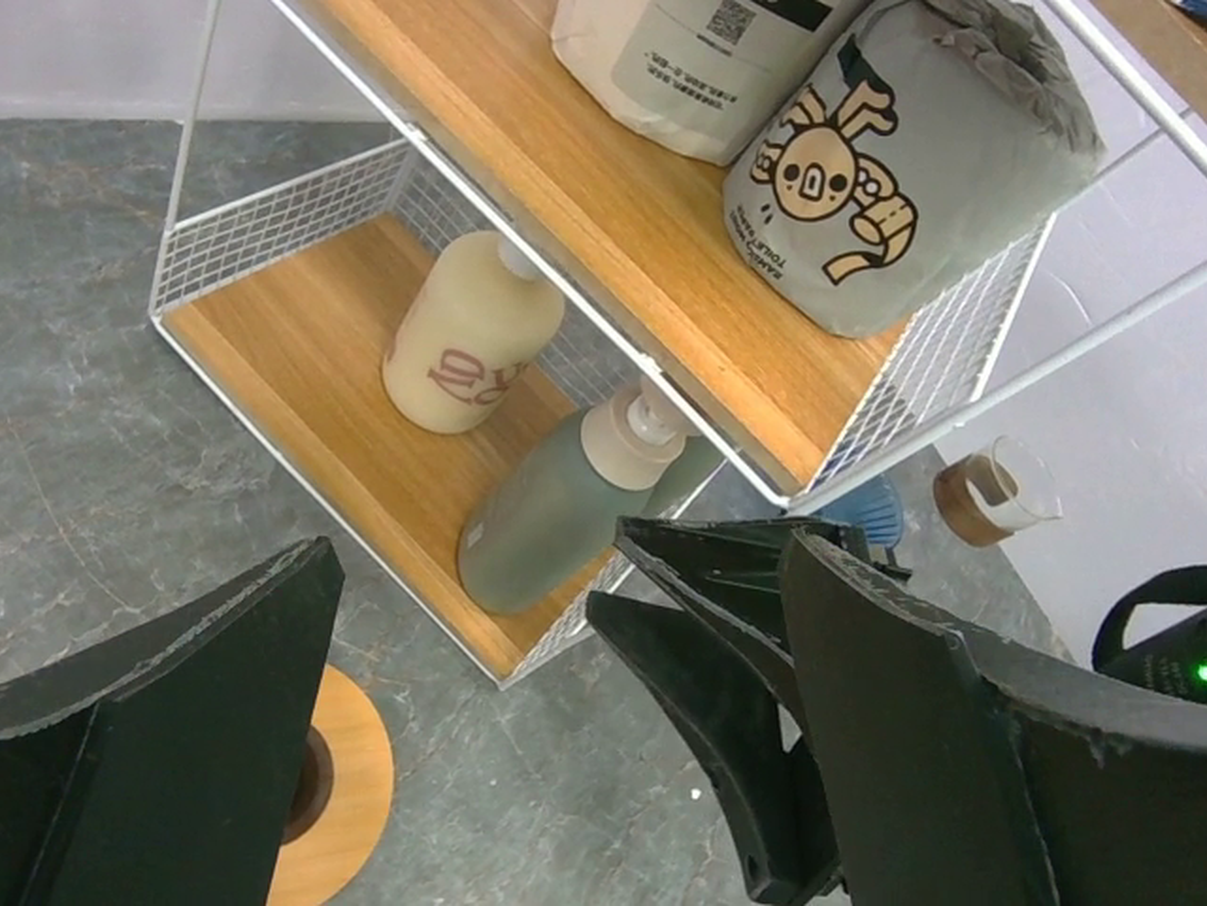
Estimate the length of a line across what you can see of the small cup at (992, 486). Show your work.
Real size ≈ 6.9 cm
Opposite edges: (979, 451), (1012, 535)
Size in the image = √((1012 - 979)² + (535 - 451)²) = 90 px
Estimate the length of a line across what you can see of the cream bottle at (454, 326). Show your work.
Real size ≈ 7.1 cm
Opposite edges: (418, 297), (516, 376)
Size in the image = √((516 - 418)² + (376 - 297)²) = 126 px
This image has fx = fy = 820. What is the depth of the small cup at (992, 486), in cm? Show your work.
Depth = focal length × real size / size in the image = 820 × 6.9 / 90 = 62.9 cm
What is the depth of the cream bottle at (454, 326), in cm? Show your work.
Depth = focal length × real size / size in the image = 820 × 7.1 / 126 = 46.2 cm
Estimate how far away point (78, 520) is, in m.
0.409
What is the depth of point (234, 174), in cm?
55.9
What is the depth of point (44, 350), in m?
0.440
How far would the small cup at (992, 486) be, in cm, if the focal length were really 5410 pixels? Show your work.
Depth = focal length × real size / size in the image = 5410 × 6.9 / 90 = 414.8 cm
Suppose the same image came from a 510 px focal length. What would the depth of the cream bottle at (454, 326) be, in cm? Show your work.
Depth = focal length × real size / size in the image = 510 × 7.1 / 126 = 28.7 cm
